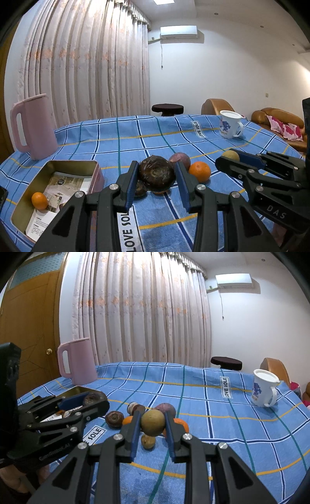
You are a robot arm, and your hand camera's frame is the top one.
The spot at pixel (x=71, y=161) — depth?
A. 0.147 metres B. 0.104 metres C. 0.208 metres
C
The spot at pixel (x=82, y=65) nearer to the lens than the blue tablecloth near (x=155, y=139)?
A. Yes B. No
B
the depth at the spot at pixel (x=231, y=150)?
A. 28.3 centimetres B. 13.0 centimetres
B
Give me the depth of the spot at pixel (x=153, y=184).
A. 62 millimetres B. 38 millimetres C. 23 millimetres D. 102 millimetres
D
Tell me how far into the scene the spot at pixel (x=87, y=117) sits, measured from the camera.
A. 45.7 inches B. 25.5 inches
A
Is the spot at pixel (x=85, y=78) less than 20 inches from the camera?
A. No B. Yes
A
